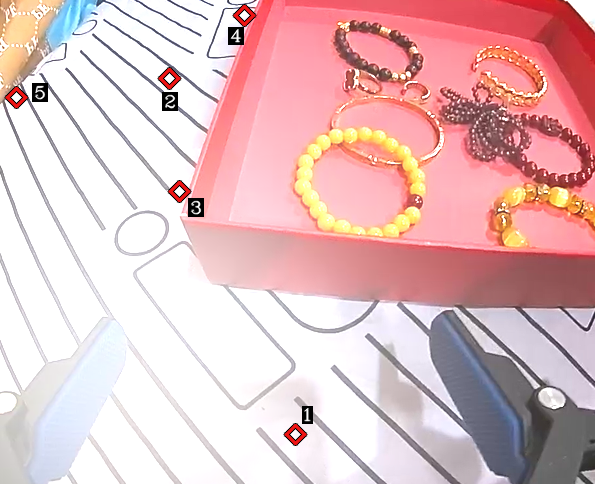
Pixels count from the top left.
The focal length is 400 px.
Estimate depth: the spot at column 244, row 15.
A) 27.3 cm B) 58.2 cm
A

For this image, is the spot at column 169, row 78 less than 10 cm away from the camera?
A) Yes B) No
B

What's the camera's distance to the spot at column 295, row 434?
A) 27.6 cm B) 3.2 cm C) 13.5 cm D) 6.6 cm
C

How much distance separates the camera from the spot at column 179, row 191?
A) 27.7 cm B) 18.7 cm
B

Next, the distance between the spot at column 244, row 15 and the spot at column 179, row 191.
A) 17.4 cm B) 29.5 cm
A

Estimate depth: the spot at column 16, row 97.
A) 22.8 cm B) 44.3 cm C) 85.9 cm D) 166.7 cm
A

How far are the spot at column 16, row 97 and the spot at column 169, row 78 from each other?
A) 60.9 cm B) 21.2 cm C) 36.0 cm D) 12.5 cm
D

